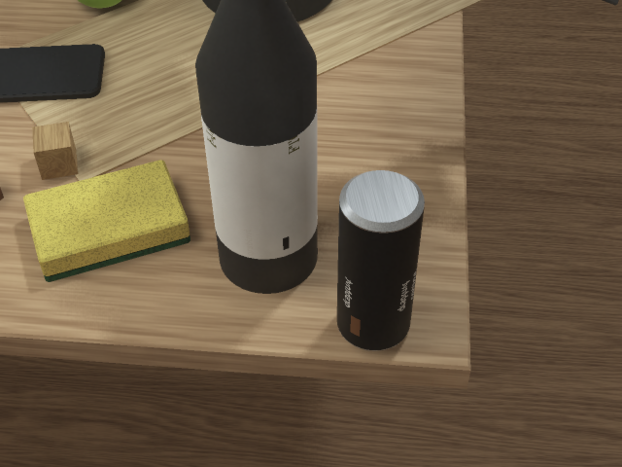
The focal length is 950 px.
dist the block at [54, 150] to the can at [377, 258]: 31 cm
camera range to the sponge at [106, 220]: 72 cm
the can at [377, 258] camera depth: 59 cm
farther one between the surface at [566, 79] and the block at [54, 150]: the surface at [566, 79]
